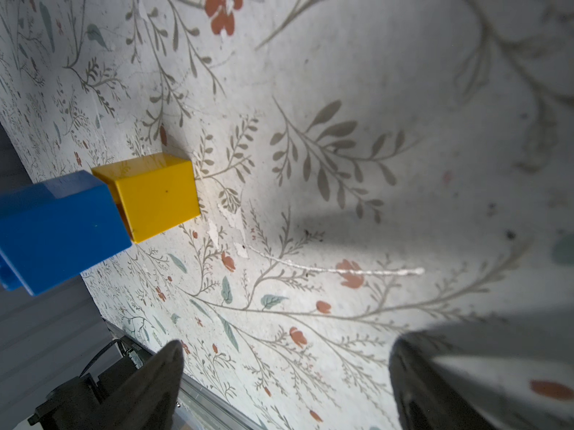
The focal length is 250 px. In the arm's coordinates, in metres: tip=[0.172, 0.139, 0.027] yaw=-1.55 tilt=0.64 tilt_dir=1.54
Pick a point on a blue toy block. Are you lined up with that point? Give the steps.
Blue toy block: at (48, 230)
Spot straight below the gripper: (323, 312)
Error right in the image ≈ -0.088 m
Error up in the image ≈ 0.040 m
Image right, in the arm's axes = (cos(yaw), sin(yaw)) = (cos(-1.55), sin(-1.55)) = (0.021, -1.000)
Image up, in the arm's axes = (-sin(yaw), cos(yaw)) = (1.000, 0.021)
Move = error right · image right + error up · image up = -0.088 · (0.021, -1.000) + 0.040 · (1.000, 0.021) = (0.038, 0.089) m
Target = tip + move = (0.172, 0.139) + (0.038, 0.089) = (0.210, 0.228) m
Length of the move = √(0.038² + 0.089²) = 0.097 m
Lined up (within 0.02 m)? 0.097 ≥ 0.02, so no
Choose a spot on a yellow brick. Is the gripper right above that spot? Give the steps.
Yellow brick: at (150, 183)
Spot straight below the gripper: (323, 312)
Error right in the image ≈ -0.088 m
Error up in the image ≈ 0.048 m
Image right, in the arm's axes = (cos(yaw), sin(yaw)) = (cos(-1.55), sin(-1.55)) = (0.021, -1.000)
Image up, in the arm's axes = (-sin(yaw), cos(yaw)) = (1.000, 0.021)
Move = error right · image right + error up · image up = -0.088 · (0.021, -1.000) + 0.048 · (1.000, 0.021) = (0.046, 0.089) m
Target = tip + move = (0.172, 0.139) + (0.046, 0.089) = (0.218, 0.228) m
Length of the move = √(0.046² + 0.089²) = 0.100 m
Lined up (within 0.02 m)? 0.100 ≥ 0.02, so no
